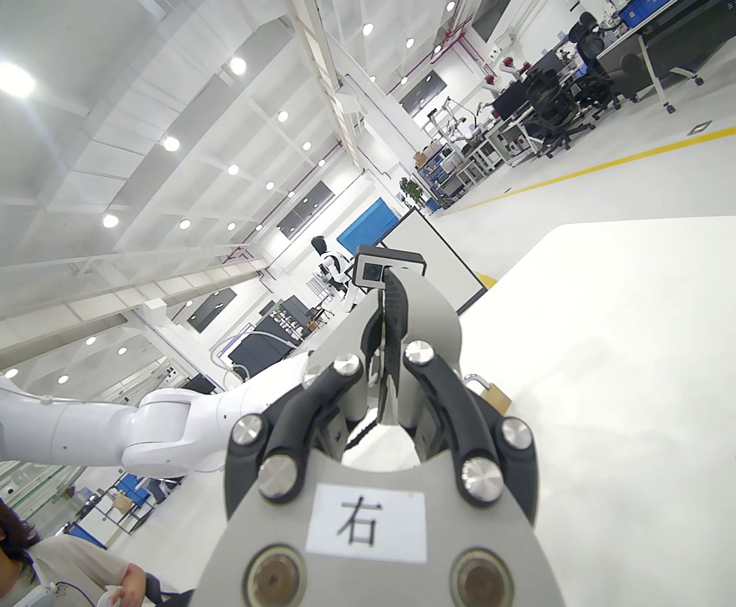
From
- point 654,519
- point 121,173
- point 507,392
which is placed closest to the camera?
point 654,519

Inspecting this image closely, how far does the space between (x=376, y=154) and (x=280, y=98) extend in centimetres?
267.7

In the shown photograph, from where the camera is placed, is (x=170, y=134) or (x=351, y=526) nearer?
(x=351, y=526)

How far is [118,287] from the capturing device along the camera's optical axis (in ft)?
13.687

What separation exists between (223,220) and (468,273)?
5125mm

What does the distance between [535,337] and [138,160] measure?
442.8cm

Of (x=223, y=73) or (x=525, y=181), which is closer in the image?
(x=223, y=73)

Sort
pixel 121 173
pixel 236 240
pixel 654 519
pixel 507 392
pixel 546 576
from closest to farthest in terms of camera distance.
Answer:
1. pixel 546 576
2. pixel 654 519
3. pixel 507 392
4. pixel 121 173
5. pixel 236 240

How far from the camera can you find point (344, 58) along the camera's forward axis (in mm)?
4393

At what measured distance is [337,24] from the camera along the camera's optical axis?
12.388 feet

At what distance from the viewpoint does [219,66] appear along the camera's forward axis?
2.943m

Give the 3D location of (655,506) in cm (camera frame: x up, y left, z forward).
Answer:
(-13.7, -17.6, 14.9)

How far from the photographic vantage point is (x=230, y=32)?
2713 millimetres

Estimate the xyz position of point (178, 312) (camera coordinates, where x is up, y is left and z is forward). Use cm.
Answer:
(-51.0, 423.3, 572.8)

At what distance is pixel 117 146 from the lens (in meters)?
2.773

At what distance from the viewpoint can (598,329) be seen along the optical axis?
0.286 meters

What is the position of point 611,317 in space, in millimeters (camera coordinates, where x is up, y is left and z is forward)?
(-31, -254, 283)

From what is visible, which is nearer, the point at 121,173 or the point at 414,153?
the point at 121,173

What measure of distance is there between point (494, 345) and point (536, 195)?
10.963 feet

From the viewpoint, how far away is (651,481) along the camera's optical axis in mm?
161

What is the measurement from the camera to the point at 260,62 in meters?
3.415

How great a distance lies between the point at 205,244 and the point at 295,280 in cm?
200.8

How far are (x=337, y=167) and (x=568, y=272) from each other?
6.928m
